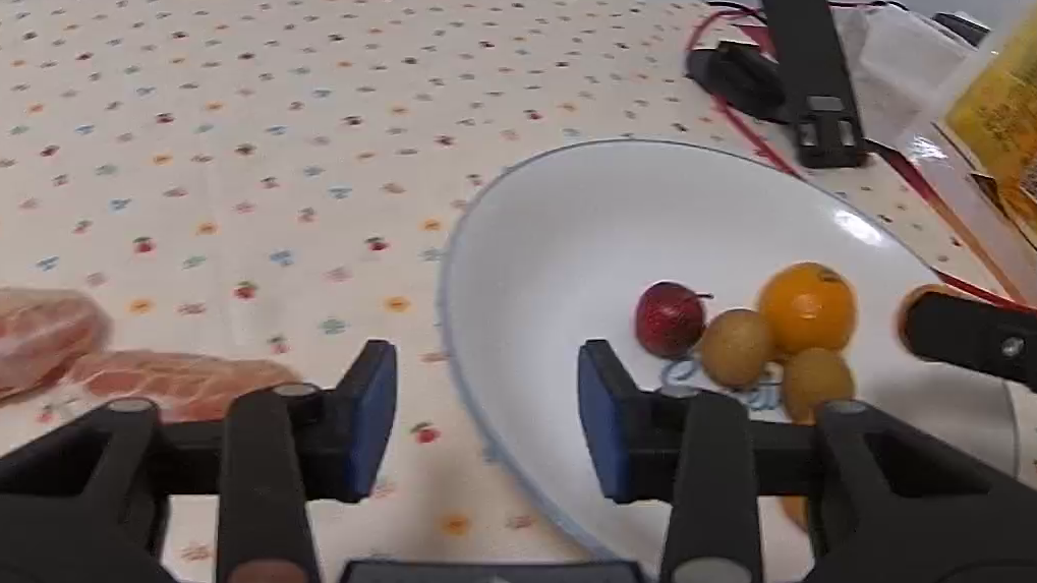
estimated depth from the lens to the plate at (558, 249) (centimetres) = 26.9
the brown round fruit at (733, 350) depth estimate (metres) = 0.235
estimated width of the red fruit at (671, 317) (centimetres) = 2.4
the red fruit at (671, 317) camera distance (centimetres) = 24.4
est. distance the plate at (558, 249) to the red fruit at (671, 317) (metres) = 0.048
